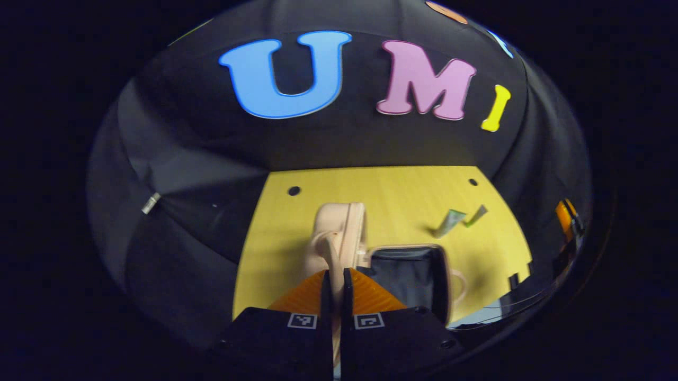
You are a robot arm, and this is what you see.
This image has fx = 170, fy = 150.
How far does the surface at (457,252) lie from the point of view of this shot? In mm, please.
Maybe 445mm.

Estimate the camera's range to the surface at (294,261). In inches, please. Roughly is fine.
The camera is 18in from the surface at (294,261).

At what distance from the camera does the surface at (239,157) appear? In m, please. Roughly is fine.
It's roughly 0.56m from the lens.

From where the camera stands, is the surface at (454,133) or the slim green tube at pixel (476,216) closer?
The slim green tube at pixel (476,216), I think.

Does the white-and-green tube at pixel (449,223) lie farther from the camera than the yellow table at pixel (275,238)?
No.

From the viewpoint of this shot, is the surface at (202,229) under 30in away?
Yes.

